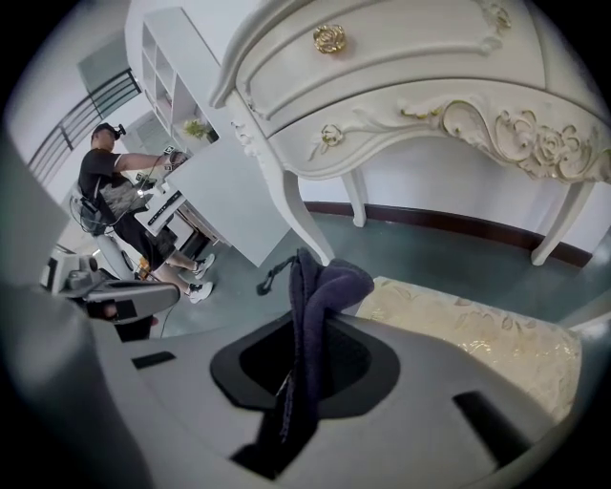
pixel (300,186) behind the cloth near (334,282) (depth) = 888 millimetres.
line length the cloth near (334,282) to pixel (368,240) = 700 millimetres.
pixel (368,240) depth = 733 millimetres.
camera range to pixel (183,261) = 1080 millimetres.
